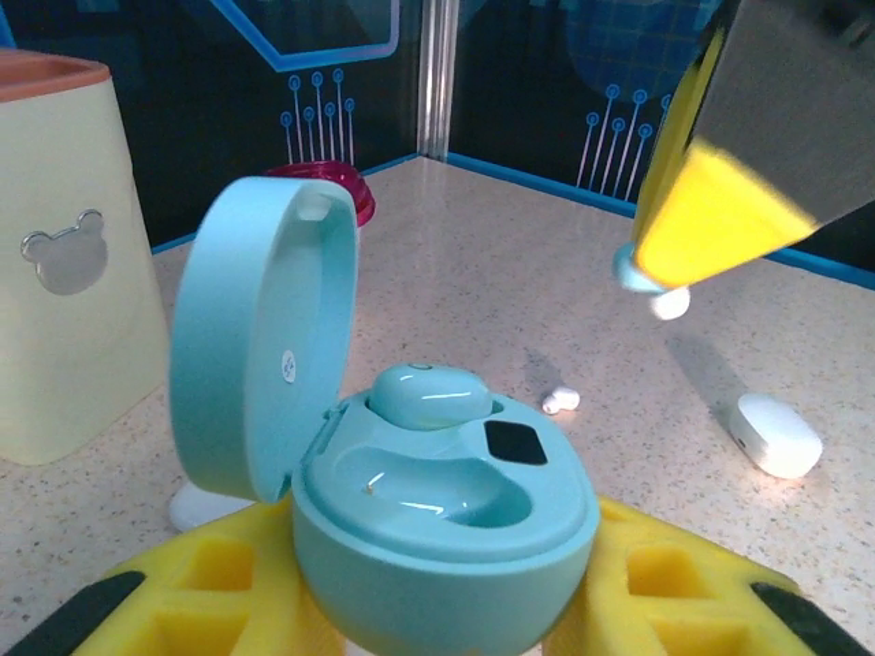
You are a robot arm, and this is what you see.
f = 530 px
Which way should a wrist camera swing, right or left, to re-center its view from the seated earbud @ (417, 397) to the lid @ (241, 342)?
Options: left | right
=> left
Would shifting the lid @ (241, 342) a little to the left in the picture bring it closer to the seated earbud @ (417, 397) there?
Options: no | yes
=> no
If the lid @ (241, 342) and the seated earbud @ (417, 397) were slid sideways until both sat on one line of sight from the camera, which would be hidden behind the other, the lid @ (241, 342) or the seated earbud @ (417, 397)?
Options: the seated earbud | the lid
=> the seated earbud
